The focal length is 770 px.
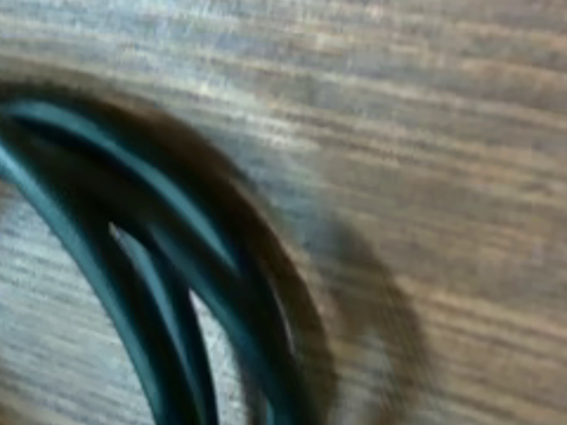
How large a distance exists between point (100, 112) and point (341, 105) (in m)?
0.04

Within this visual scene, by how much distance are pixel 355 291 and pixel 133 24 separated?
0.158 ft

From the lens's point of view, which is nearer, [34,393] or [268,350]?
[268,350]

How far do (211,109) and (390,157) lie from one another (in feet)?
0.08

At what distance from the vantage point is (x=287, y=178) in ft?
0.35

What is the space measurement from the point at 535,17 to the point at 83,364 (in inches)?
3.59

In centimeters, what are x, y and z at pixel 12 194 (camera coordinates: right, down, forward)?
(-4.5, -0.3, 12.5)

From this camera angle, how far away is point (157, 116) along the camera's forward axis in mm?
110

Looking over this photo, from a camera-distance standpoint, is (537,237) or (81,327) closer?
(537,237)

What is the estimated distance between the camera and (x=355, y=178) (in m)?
0.10

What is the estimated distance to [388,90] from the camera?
9.6cm

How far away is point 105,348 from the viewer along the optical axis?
129 mm

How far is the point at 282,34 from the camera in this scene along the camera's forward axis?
9.8 cm

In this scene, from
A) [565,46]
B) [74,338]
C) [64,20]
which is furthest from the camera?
[74,338]

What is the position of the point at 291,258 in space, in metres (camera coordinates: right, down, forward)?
(0.001, 0.007, 0.109)

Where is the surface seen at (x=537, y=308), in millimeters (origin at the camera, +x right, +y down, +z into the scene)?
(32, 12, 99)

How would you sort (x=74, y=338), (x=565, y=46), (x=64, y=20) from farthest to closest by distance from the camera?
(x=74, y=338)
(x=64, y=20)
(x=565, y=46)

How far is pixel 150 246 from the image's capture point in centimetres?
10.5

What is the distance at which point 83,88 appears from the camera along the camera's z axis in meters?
0.11

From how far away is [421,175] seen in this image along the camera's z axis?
0.10 metres

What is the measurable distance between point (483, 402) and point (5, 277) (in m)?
0.08

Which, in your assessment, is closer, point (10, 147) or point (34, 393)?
point (10, 147)

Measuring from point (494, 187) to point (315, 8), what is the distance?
0.03m
